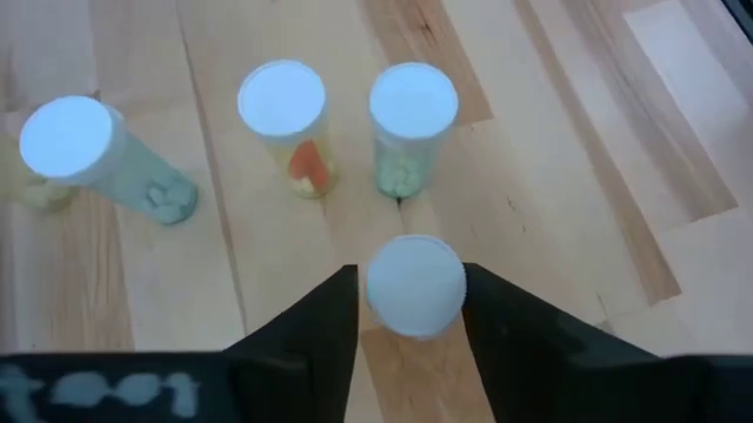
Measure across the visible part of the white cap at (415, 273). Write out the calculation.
True size ≈ 2.6 cm
Endpoints: (415, 235), (415, 336)
Size in pixels = 336 − 235 = 101 px
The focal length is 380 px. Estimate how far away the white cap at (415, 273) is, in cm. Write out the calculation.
Depth = focal length × true size ÷ size in pixels = 380 × 2.6 ÷ 101 = 9.8 cm
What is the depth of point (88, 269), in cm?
16.2
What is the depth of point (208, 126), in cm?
18.0
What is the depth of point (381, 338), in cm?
15.3
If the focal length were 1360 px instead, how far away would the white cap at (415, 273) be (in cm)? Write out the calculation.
Depth = focal length × true size ÷ size in pixels = 1360 × 2.6 ÷ 101 = 35.0 cm
